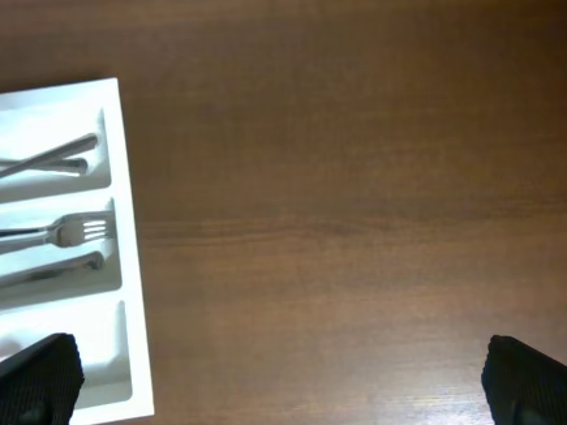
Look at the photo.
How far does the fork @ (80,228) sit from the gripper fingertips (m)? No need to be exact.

0.42

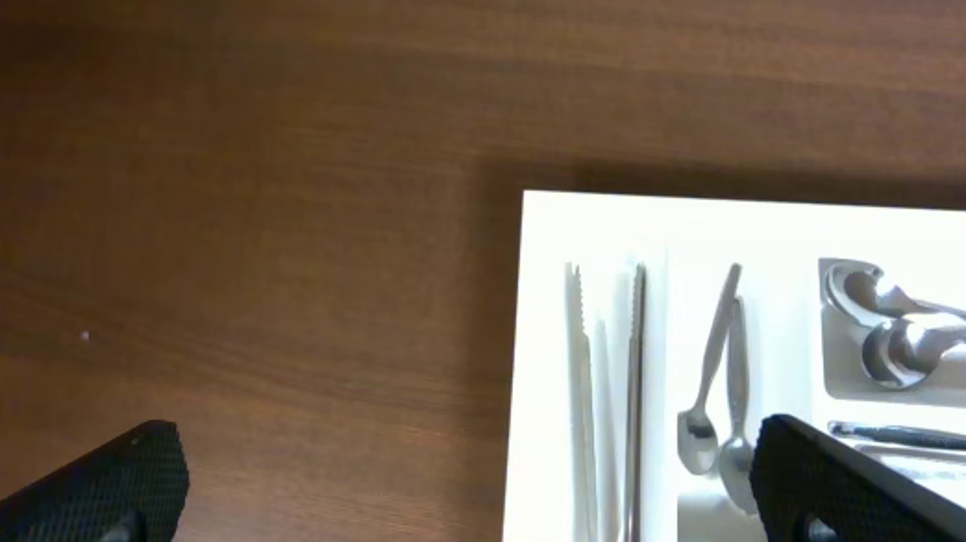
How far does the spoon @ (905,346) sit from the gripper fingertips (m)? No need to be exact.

0.39

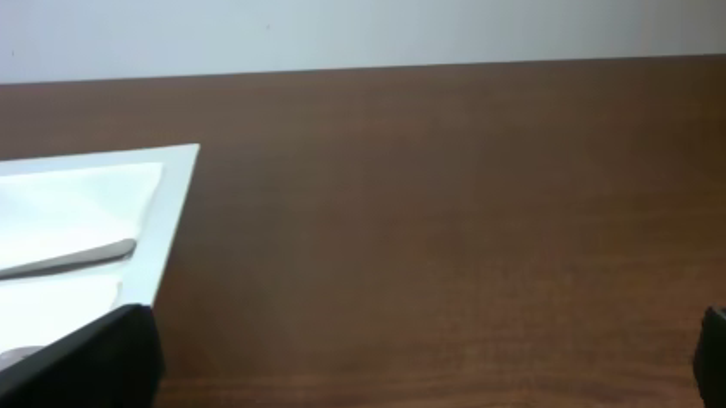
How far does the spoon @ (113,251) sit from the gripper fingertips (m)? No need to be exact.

0.33

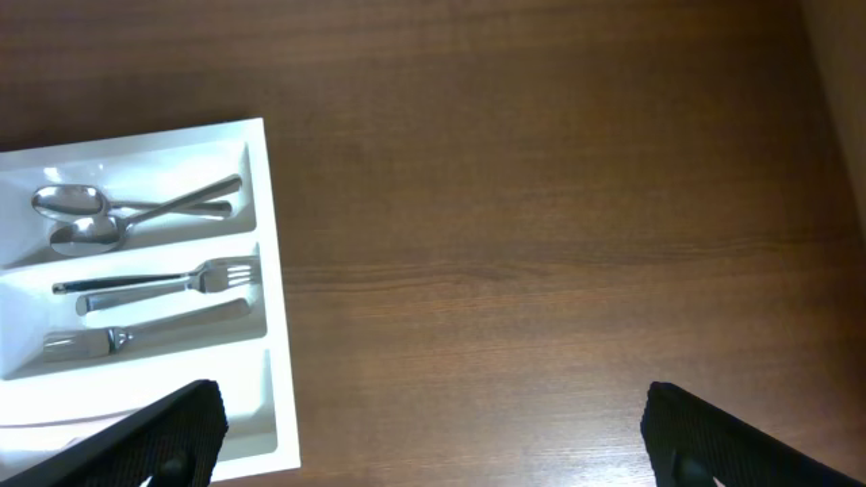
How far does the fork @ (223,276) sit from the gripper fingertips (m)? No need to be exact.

0.41

